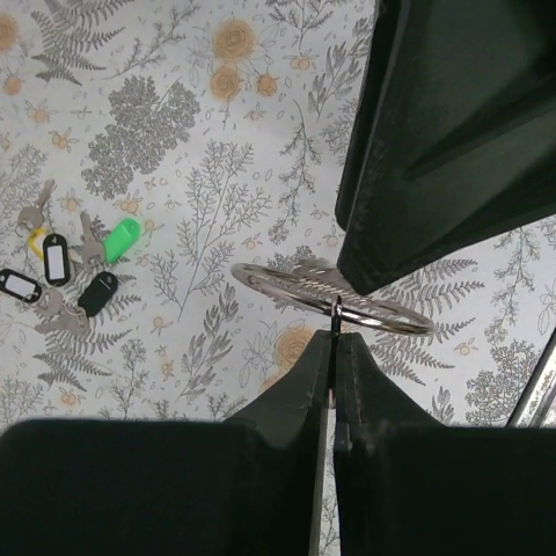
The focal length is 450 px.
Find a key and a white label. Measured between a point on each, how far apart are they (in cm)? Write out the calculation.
Key: pixel (30, 219), depth: about 41.4 cm
White label: pixel (53, 254), depth: about 40.4 cm
Difference across the image: about 4.4 cm
Depth difference = 41.4 - 40.4 = 1.0 cm
Straight-line distance = sqrt(difference across the image^2 + depth difference^2) = sqrt(4.4^2 + 1.0^2) = 4.5 cm
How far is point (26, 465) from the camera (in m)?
0.03
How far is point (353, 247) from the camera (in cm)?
11.6
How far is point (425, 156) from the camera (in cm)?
10.5
